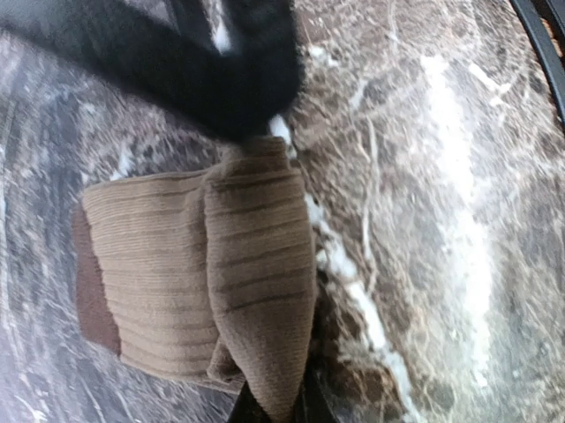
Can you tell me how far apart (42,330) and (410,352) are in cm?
21.4

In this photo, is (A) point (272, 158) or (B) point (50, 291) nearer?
(A) point (272, 158)

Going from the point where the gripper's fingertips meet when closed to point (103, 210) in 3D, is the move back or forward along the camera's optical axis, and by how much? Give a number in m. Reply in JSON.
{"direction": "forward", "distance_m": 0.025}

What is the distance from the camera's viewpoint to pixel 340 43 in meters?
0.091

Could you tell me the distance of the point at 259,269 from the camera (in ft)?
0.245

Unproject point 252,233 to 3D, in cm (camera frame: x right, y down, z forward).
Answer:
(-0.6, 0.5, 7.6)

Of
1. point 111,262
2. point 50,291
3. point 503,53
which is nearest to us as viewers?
point 503,53

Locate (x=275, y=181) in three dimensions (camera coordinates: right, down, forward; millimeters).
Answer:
(0, -8, 78)

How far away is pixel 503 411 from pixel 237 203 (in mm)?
118

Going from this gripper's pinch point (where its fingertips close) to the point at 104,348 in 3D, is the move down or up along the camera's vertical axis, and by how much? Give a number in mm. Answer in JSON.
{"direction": "down", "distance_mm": 18}

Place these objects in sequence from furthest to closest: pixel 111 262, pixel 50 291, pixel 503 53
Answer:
pixel 50 291 → pixel 111 262 → pixel 503 53

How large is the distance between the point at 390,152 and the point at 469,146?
2.6 cm

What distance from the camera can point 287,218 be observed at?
0.077 metres

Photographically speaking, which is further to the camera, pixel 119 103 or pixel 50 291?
pixel 50 291

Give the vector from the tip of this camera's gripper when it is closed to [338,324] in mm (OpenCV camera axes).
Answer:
(18, -16, 1)

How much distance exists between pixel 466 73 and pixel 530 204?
46 mm

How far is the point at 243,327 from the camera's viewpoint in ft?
0.238

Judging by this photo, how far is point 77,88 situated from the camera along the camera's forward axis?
0.450 feet

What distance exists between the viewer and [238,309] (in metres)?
0.073

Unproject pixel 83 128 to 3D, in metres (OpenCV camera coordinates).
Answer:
(-0.100, -0.044, 0.133)

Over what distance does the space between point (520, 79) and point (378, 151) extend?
2.29 inches

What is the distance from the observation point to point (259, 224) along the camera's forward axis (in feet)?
0.251

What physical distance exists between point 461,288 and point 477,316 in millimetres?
12

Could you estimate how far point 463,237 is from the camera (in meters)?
0.079

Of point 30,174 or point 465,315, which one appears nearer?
point 465,315

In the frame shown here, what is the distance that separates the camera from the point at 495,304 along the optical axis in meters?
0.075

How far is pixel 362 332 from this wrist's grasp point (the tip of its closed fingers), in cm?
2.9
